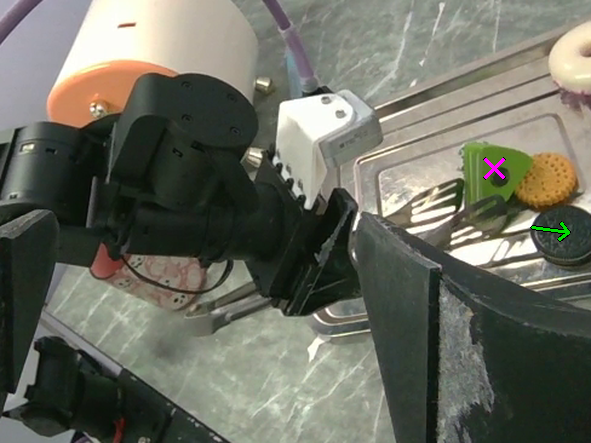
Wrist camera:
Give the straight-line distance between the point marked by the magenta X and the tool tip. about 37.1 centimeters
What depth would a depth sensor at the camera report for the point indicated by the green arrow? about 40.3 centimeters
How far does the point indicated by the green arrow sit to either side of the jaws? right by 27.1 centimeters
